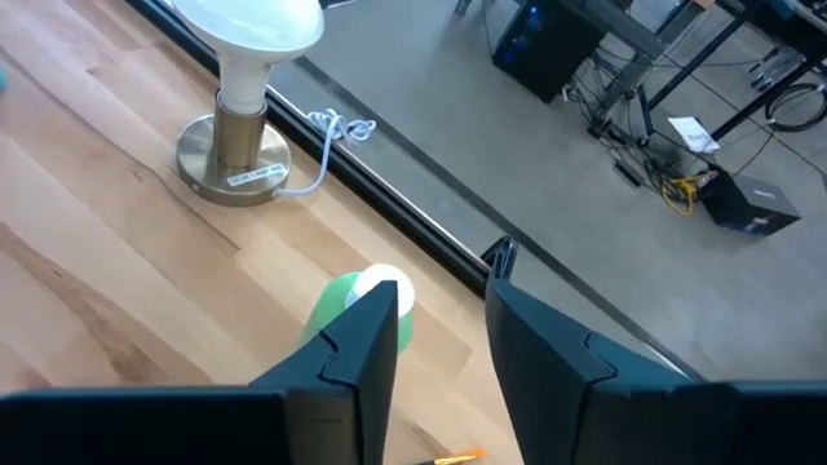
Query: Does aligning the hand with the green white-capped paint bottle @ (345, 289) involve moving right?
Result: No.
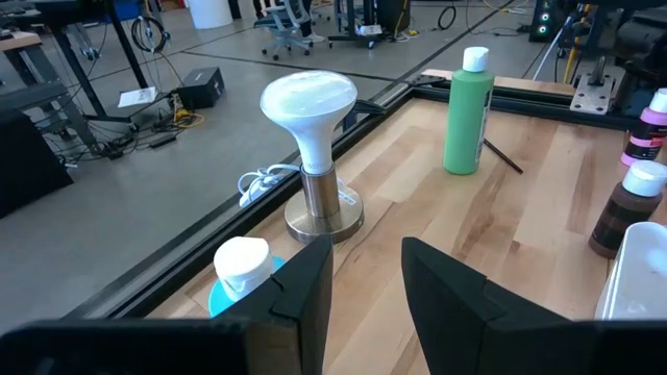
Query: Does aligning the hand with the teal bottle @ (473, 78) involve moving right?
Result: Yes.
